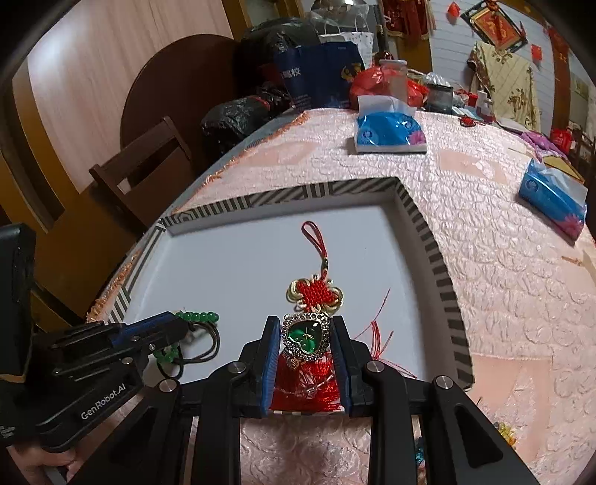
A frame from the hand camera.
Input: Give the depth of the spot at pixel x=300, y=78 relative to the camera.
Output: 22.9 inches
Input: Along the viewing direction, how far away is the spot at pixel x=203, y=102?
Output: 33.8 inches
Input: The spot at pixel x=454, y=162 and the spot at pixel x=492, y=212: which of them is farther from the lens?
Output: the spot at pixel x=454, y=162
Input: Is the spot at pixel x=292, y=200 at a shallower depth than the spot at pixel x=161, y=106?
Output: yes
Input: What's the 3D distance the spot at pixel x=492, y=212 to the spot at pixel x=300, y=78?
Output: 28.0 inches
Input: What is the distance between the camera and the spot at pixel x=475, y=292?
Output: 6.4 inches
Input: Using depth, how far is the spot at pixel x=292, y=200 from the spot at pixel x=475, y=292?
Output: 8.7 inches
